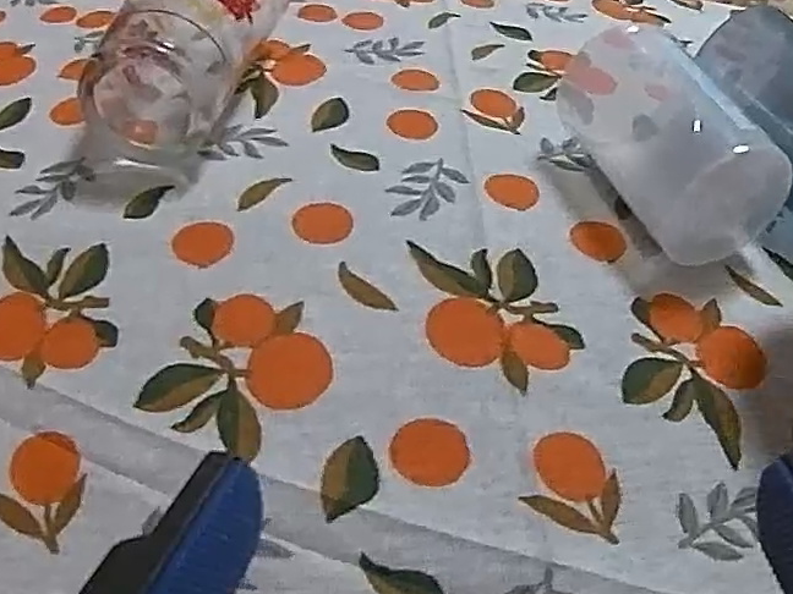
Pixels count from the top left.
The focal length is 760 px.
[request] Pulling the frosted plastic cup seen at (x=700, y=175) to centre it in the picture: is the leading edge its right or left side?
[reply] left
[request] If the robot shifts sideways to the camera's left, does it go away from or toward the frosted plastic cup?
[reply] away from
